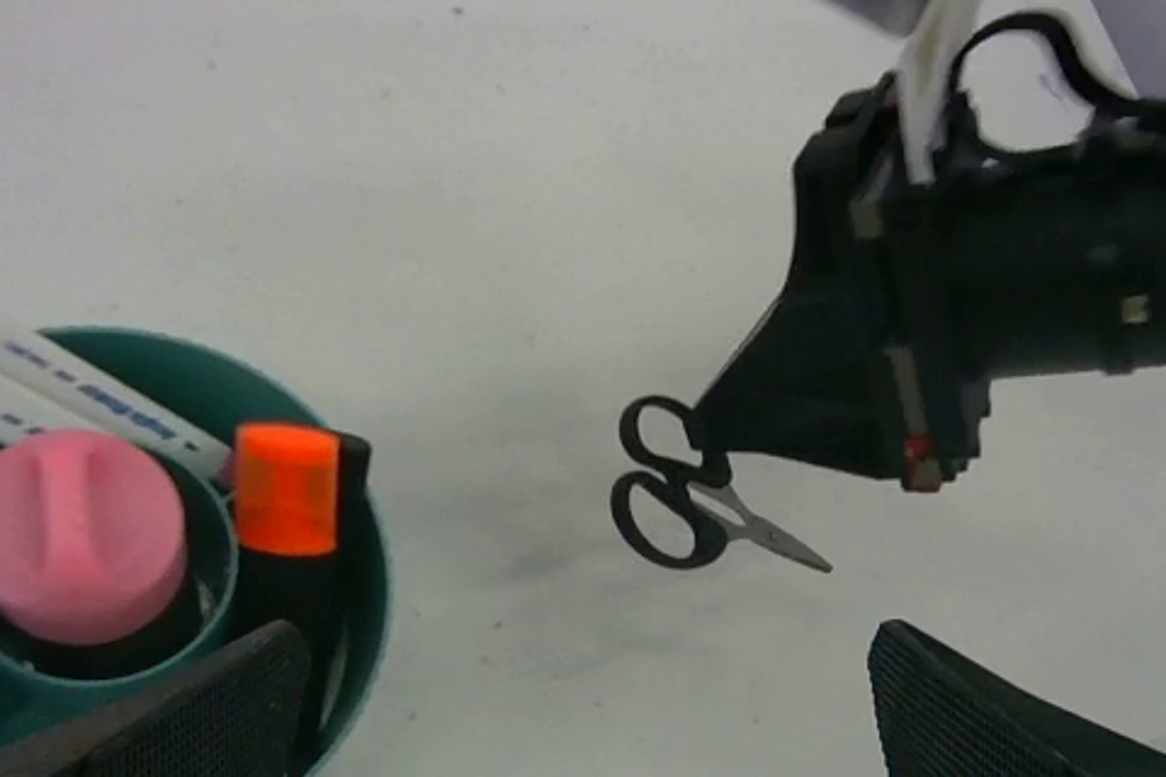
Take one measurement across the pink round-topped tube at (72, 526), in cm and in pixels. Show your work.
Actual span ~ 4.8 cm
Edges: (72, 430), (72, 644)
Span in pixels = 644 - 430 = 214 px
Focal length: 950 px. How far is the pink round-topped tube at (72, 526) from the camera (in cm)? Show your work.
Depth = focal length * actual span / span in pixels = 950 * 4.8 / 214 = 21.3 cm
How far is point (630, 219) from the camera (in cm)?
48.4
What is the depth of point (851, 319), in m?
0.256
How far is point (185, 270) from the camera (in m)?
0.383
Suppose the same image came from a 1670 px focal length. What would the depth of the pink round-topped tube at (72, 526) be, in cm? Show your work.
Depth = focal length * actual span / span in pixels = 1670 * 4.8 / 214 = 37.5 cm
